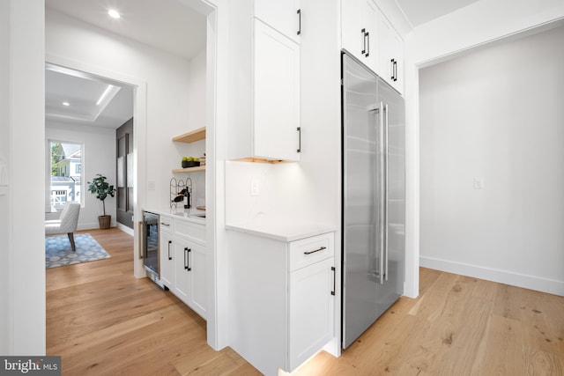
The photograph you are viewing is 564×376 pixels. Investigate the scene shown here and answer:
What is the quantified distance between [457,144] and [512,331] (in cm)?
215

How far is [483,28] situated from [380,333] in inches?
109

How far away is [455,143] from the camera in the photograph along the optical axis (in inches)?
127

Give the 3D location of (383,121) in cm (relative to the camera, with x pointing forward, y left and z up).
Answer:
(210, -86, 57)

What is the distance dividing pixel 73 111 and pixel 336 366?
7.38m

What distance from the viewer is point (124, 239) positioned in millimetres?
5246

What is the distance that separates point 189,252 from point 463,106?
3639 millimetres

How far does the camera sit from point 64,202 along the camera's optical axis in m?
6.60

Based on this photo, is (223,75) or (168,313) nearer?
(223,75)

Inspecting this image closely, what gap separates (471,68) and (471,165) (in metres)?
1.21

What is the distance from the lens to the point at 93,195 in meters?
6.73

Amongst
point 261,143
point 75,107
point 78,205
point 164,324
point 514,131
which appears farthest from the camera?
point 75,107

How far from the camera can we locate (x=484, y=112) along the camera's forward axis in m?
3.01

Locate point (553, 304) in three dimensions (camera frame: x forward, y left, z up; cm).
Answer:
(238, -262, -112)

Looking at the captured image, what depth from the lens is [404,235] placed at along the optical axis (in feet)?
8.54

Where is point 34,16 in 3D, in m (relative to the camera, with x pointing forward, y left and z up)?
(1.09, 1.09, 0.75)

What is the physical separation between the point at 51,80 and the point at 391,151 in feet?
18.0

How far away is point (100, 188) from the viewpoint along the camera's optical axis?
655cm

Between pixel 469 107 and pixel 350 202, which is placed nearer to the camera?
pixel 350 202

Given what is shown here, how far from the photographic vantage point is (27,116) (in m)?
1.08

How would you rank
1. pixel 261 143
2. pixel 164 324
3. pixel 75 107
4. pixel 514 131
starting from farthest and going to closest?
1. pixel 75 107
2. pixel 514 131
3. pixel 164 324
4. pixel 261 143

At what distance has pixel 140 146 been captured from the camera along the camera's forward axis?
9.86 feet

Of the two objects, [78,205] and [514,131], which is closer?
[514,131]
